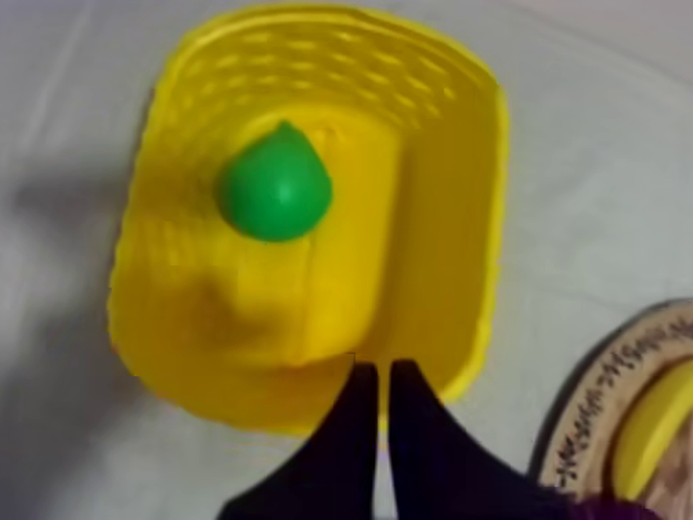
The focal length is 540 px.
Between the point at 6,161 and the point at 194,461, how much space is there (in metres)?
0.278

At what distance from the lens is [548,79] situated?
0.428 metres

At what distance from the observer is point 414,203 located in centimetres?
37.2

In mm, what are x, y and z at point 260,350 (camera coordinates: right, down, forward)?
(-57, 60, 351)

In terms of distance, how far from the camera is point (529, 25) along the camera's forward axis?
0.438m

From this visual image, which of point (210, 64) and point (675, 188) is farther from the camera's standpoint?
point (675, 188)

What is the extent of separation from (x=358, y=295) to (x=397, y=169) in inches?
3.79

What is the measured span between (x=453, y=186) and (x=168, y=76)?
0.184m

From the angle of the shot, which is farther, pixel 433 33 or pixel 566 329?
pixel 566 329

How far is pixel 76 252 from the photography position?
360 millimetres

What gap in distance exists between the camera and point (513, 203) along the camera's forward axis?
1.327ft

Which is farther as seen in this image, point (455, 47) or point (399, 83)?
point (399, 83)

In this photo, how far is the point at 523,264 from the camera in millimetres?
397

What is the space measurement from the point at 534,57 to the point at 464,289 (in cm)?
26.4

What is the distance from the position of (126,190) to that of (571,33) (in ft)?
1.346

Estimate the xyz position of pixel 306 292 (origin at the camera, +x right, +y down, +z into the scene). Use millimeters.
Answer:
(-27, 22, 366)

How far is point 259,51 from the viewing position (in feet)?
1.022

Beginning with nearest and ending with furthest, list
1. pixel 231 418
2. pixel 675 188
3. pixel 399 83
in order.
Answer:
pixel 231 418
pixel 399 83
pixel 675 188

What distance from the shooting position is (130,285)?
0.836 ft

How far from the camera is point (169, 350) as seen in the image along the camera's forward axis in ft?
0.920

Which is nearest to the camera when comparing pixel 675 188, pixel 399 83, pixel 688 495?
pixel 399 83

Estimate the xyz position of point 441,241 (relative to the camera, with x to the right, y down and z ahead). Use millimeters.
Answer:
(59, -12, 328)

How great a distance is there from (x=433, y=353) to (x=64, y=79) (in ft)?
1.175
